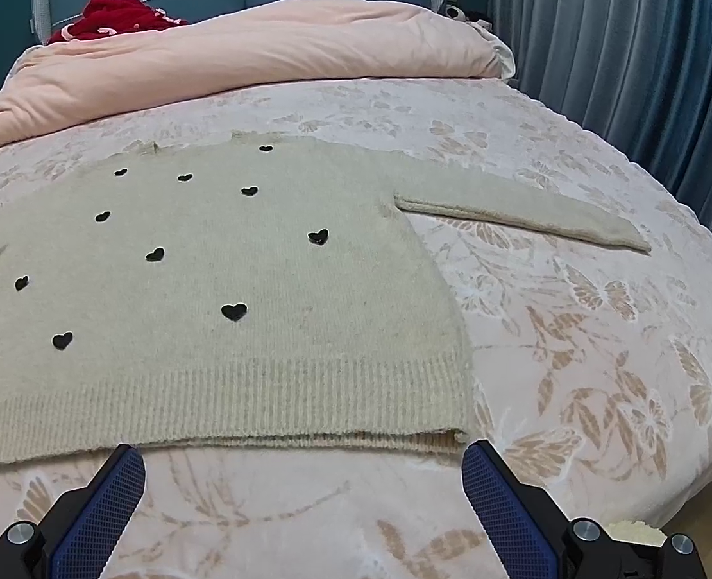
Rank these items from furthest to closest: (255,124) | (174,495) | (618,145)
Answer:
(618,145) → (255,124) → (174,495)

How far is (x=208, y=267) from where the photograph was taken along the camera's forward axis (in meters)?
0.344

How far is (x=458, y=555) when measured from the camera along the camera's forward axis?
0.194 m

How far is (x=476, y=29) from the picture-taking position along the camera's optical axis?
4.407ft

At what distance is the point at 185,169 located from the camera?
1.660 ft

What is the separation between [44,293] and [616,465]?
0.536 metres

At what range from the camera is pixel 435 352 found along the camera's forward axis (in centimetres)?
28.8

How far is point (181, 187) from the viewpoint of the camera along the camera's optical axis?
1.516 feet

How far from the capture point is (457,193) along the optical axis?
533 millimetres

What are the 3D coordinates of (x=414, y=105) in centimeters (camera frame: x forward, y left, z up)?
(90.1, -15.1, 45.1)

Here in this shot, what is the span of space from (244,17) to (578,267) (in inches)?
50.23

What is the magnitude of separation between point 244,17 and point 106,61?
538 millimetres

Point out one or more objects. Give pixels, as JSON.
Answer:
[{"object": "blue curtain", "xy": [653, 67]}]

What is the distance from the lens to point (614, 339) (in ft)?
1.168

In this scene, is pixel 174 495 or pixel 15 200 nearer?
pixel 174 495

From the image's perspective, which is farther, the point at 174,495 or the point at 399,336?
the point at 399,336

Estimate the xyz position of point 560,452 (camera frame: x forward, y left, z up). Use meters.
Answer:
(0.254, -0.159, -0.115)

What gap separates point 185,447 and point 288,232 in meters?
0.236
